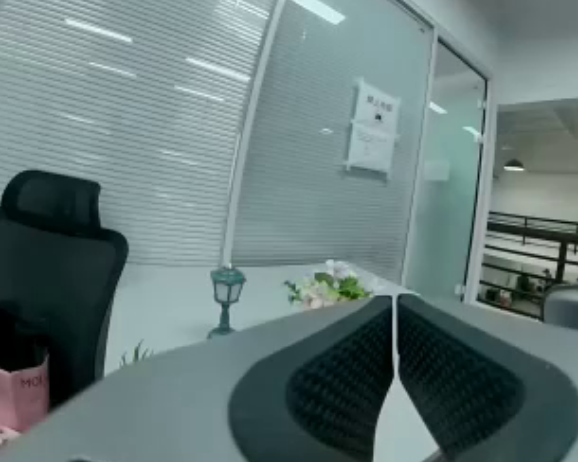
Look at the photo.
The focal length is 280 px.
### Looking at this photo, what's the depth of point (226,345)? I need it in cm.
Around 8.7 cm

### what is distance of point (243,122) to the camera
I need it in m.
Around 1.153 m

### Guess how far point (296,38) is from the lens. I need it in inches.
Around 45.6 in

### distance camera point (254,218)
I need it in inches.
Around 50.2 in

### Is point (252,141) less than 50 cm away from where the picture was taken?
No

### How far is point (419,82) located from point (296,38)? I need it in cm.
Around 88.8 cm

